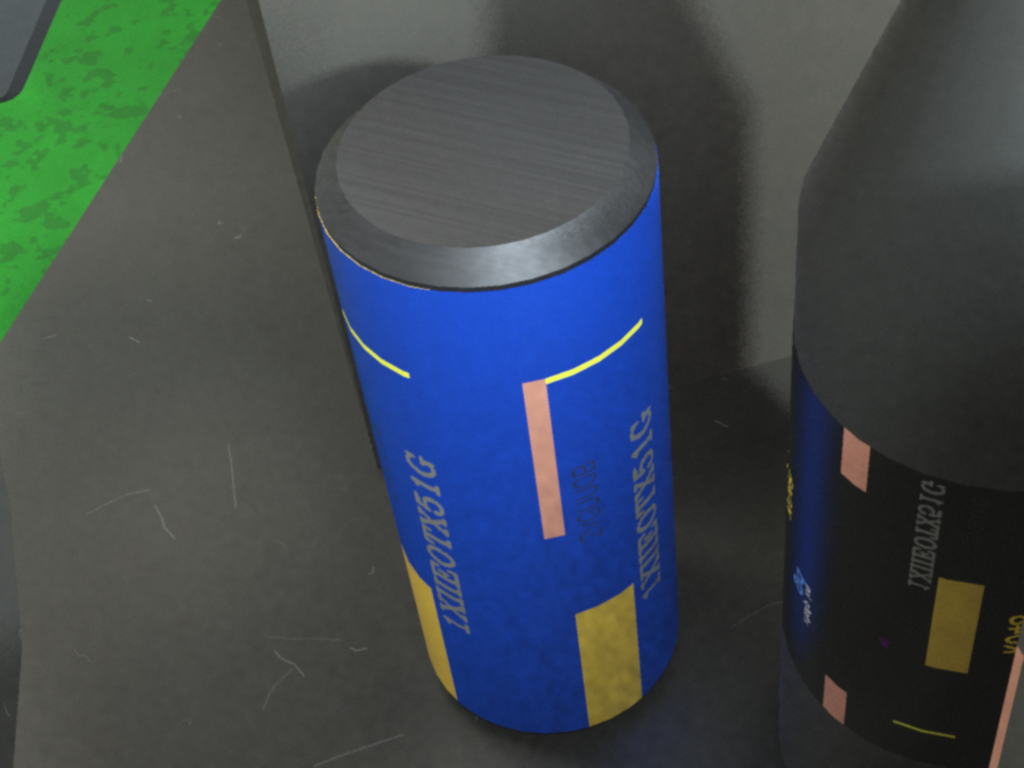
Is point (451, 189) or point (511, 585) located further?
point (511, 585)

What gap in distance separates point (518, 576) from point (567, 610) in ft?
0.048

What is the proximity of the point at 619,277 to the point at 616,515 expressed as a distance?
54 millimetres

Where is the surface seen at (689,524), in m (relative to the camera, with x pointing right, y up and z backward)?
(0.039, -0.031, -0.365)

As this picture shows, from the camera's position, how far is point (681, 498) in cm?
37.1

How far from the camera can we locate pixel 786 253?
0.370 m

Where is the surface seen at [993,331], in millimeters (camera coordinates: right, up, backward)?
(59, 6, -203)

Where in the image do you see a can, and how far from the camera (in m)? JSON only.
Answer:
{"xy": [515, 377], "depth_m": 0.250}

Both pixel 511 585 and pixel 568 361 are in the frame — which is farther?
pixel 511 585

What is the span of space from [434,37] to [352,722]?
0.140 meters

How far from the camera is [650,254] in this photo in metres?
0.253

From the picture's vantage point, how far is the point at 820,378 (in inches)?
9.14

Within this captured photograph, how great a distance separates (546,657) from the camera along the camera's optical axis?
0.308 m

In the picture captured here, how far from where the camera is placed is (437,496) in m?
0.278

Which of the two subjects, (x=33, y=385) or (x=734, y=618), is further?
(x=33, y=385)

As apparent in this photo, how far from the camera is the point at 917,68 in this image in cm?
19.8

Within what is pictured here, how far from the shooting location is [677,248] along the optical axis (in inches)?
14.17

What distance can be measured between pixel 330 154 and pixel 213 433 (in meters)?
0.156
